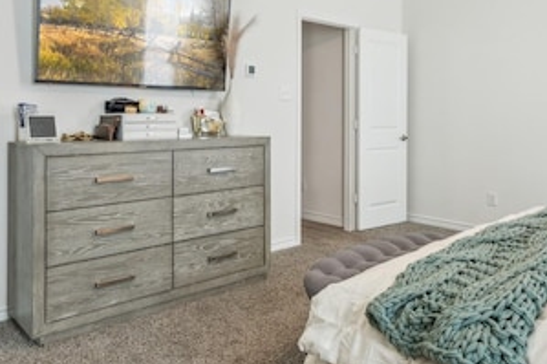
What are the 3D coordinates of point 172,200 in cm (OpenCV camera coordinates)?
(-58, 9, 280)

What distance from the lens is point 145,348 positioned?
94.8 inches

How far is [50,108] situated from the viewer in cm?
271

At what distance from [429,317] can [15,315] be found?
7.40ft

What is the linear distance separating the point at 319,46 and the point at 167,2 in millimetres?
2185

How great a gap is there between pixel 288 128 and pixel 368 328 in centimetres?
275

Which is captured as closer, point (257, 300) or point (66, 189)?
point (66, 189)

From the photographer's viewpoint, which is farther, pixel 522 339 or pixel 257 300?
pixel 257 300

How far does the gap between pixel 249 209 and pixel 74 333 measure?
1227 mm

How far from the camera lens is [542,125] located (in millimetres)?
4165

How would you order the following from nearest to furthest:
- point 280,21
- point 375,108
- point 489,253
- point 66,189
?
1. point 489,253
2. point 66,189
3. point 280,21
4. point 375,108

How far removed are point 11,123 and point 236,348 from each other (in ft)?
5.47

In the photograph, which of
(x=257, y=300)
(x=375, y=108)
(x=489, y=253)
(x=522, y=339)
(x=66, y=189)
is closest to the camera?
(x=522, y=339)

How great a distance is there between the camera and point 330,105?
15.9 feet

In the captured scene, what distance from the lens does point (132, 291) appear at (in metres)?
2.69

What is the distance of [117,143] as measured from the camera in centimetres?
254

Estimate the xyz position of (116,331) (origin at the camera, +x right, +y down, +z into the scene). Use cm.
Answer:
(-80, 74, 258)

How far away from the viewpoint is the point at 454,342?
3.85 feet

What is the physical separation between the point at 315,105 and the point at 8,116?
3097 mm

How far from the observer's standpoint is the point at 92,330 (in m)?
2.57

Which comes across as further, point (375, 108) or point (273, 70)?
point (375, 108)

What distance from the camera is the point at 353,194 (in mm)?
4650

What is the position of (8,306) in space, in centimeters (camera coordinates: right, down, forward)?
(-144, 66, 272)
